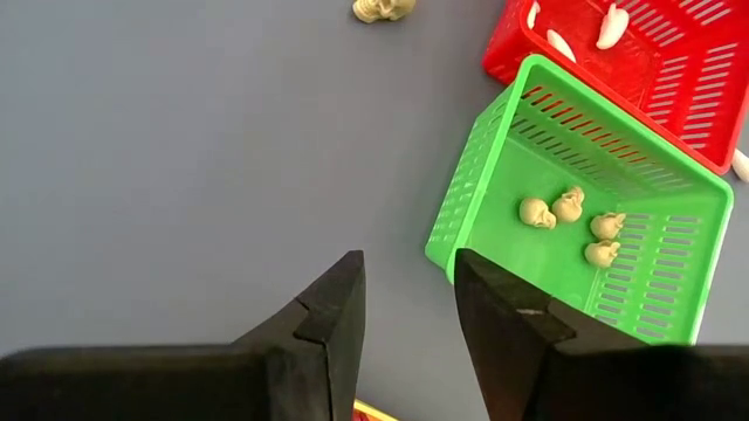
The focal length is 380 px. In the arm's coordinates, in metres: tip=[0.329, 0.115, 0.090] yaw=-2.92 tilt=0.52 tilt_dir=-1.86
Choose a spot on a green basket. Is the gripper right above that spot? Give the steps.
Green basket: at (468, 199)
Spot straight below the gripper: (342, 262)
Offset right in the image ≈ 0.048 m
Offset up in the image ≈ 0.030 m
Image right, in the arm's axes = (cos(yaw), sin(yaw)) = (cos(-2.92), sin(-2.92)) = (-0.976, -0.220)
Image up, in the arm's axes = (-sin(yaw), cos(yaw)) = (0.220, -0.976)
Move = offset right × image right + offset up × image up = 0.048 × (-0.976, -0.220) + 0.030 × (0.220, -0.976) = (-0.040, -0.040) m
Target = tip + move = (0.329, 0.115) + (-0.040, -0.040) = (0.289, 0.075) m
Distance to move = √((-0.040)² + (-0.040)²) = 0.057 m
Lined up (within 0.02 m)? 0.057 ≥ 0.02, so no
